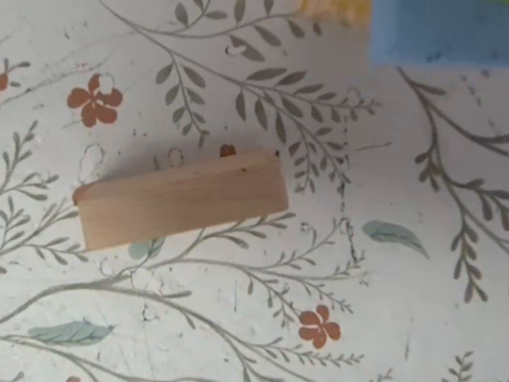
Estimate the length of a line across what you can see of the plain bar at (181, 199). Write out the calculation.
Real size ≈ 5.9 cm
Opposite edges: (80, 220), (285, 178)
Size in the image = √((285 − 80)² + (220 − 178)²) = 209 px
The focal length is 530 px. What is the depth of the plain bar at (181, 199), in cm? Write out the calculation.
Distance from the camera = focal length × real size ÷ size in the image = 530 × 5.9 ÷ 209 = 15.0 cm
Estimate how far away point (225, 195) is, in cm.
15.1
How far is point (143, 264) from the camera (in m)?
0.181
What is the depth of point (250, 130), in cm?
18.0
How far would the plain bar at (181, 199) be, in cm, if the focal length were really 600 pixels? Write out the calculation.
Distance from the camera = focal length × real size ÷ size in the image = 600 × 5.9 ÷ 209 = 16.9 cm
